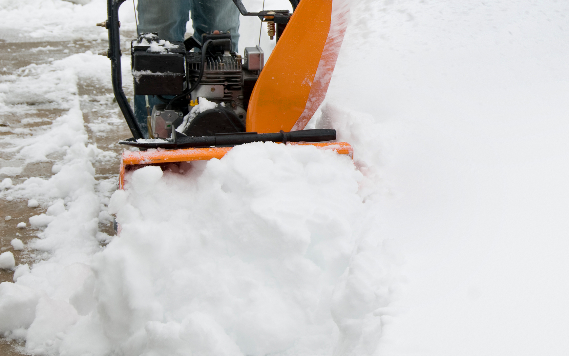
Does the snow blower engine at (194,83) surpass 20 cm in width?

yep

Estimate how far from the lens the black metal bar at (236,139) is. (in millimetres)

About 1983 mm.

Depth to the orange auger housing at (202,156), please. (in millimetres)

It's roughly 1892 mm from the lens.

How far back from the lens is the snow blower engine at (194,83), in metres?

It's 2.217 m away.

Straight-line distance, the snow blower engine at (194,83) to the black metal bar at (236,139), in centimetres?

It comes to 32.3 cm.

